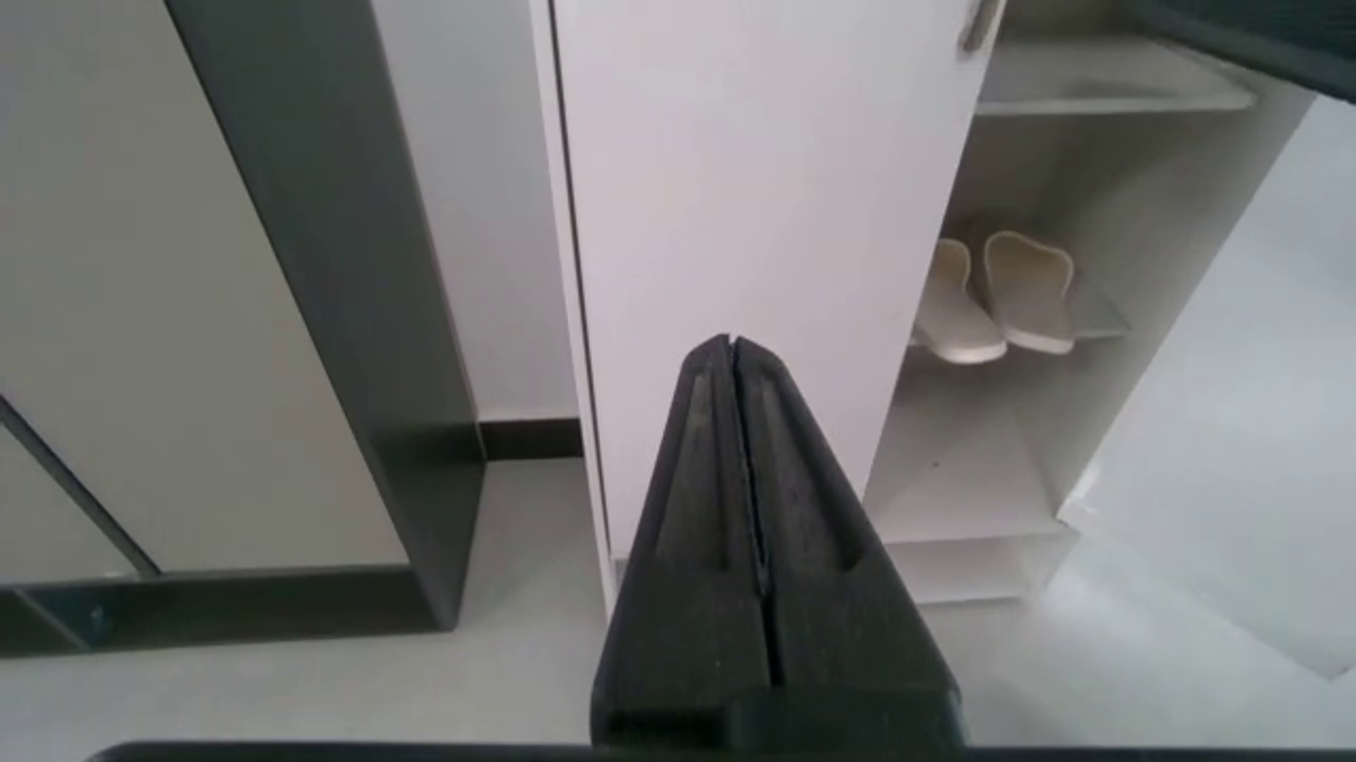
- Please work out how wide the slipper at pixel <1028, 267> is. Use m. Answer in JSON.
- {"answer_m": 0.077}
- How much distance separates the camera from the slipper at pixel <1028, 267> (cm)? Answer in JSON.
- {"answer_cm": 64.7}
